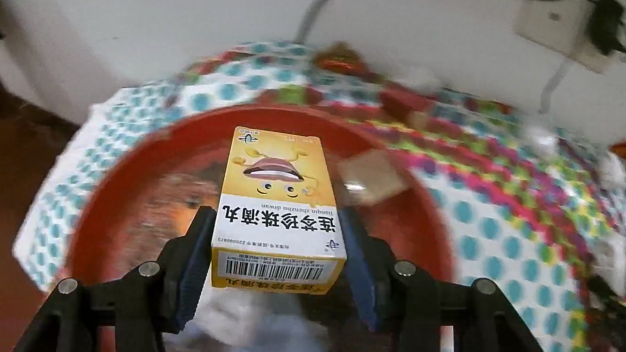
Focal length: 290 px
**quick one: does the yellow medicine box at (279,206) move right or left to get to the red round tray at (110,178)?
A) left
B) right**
A

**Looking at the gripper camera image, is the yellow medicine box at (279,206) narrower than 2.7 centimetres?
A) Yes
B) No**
B

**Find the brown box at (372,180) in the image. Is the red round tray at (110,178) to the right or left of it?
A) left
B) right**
A

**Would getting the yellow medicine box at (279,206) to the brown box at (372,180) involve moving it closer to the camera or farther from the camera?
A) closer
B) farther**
B

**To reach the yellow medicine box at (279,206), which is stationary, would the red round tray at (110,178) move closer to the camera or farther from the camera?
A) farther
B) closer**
B

